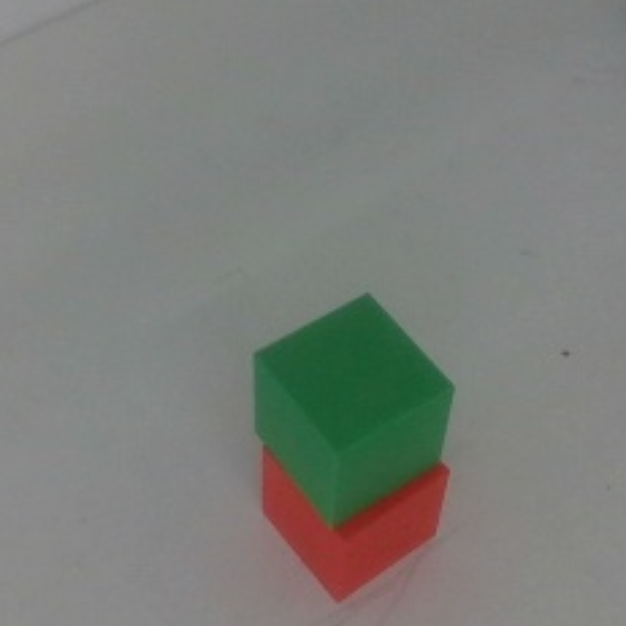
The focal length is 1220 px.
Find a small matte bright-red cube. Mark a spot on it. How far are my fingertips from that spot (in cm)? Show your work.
Where the fingertips would meet: pixel (333, 609), depth ≈ 11.9 cm
Small matte bright-red cube: pixel (356, 529), depth ≈ 43.8 cm
Forward = object depth - fingertip depth = 43.8 - 11.9 = 31.9 cm
Right of the fingertips ≈ 1.8 cm
Down from the fingertips ≈ 4.8 cm
Straight-line distance = sqrt(forward^2 + right^2 + down^2) = sqrt(31.9^2 + 1.8^2 + 4.8^2) = 32.3 cm
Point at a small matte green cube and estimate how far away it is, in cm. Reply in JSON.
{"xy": [356, 397], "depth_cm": 40.5}
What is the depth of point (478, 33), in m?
0.690
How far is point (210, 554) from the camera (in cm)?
49.4
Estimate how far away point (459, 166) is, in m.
0.626
